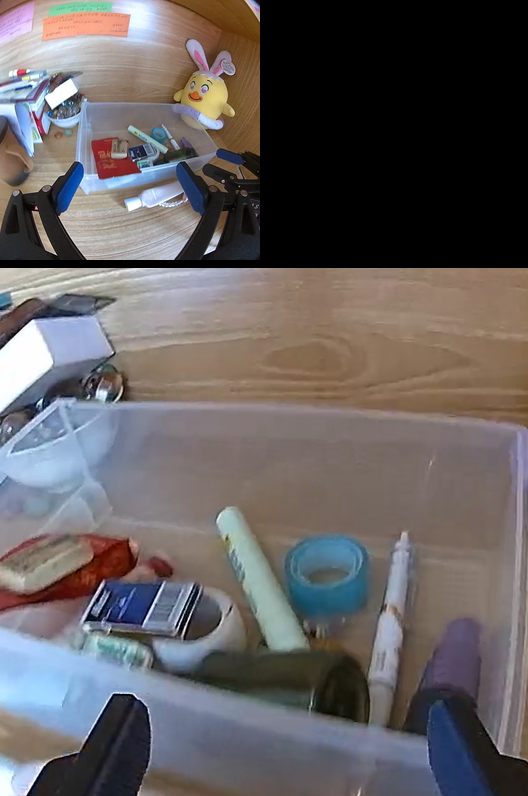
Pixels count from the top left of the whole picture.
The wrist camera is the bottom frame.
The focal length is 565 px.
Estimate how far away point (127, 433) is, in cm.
29.8
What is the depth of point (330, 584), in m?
0.245
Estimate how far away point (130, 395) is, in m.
0.392
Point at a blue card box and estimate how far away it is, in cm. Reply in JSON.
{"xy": [146, 607], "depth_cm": 22.7}
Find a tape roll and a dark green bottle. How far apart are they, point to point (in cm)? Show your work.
Tape roll: at (328, 570), depth ≈ 26.4 cm
Dark green bottle: at (297, 680), depth ≈ 18.3 cm
Difference in the image plane ≈ 3.9 cm
Depth difference = 26.4 − 18.3 = 8.1 cm
Straight-line distance = √(difference in the image plane² + depth difference²) = √(3.9² + 8.1²) = 9.0 cm
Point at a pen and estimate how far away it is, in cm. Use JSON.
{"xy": [392, 616], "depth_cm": 23.7}
